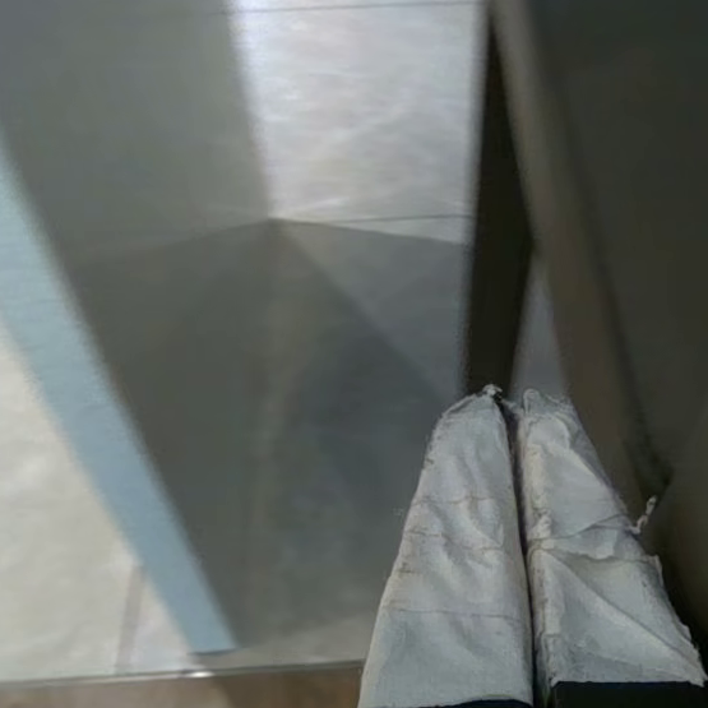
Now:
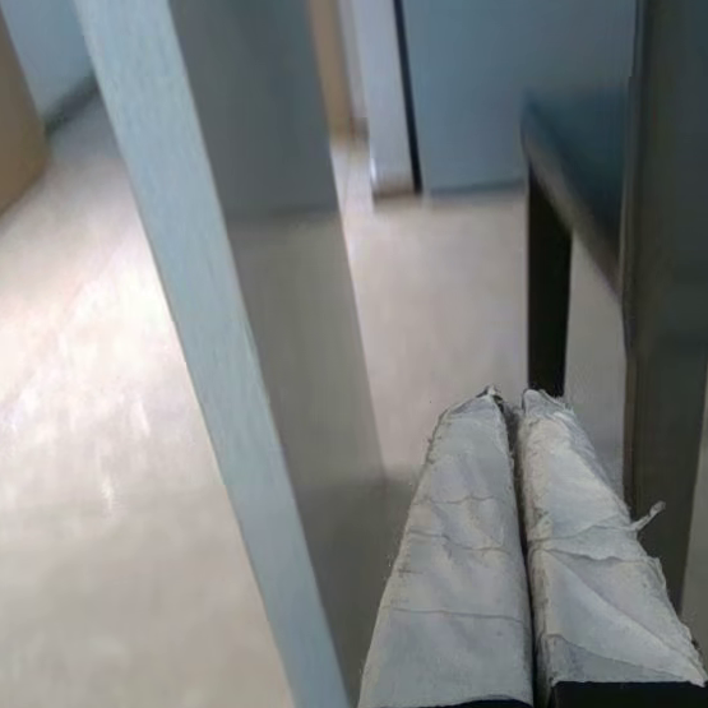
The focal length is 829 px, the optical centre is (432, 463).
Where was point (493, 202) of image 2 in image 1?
out of view
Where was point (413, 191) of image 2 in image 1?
out of view
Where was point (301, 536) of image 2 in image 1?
[62, 291]
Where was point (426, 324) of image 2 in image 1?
[342, 45]
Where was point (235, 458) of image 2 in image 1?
out of view
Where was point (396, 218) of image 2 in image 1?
out of view
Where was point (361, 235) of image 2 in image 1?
out of view
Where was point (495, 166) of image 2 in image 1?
out of view
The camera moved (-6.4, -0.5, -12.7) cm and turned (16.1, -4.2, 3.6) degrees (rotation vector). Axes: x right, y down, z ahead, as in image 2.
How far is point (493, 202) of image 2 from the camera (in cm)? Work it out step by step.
In image 1: out of view, so can't triangulate
Estimated depth: about 217.5 cm
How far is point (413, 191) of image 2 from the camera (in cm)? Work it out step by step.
In image 1: out of view, so can't triangulate
Estimated depth: about 218.4 cm
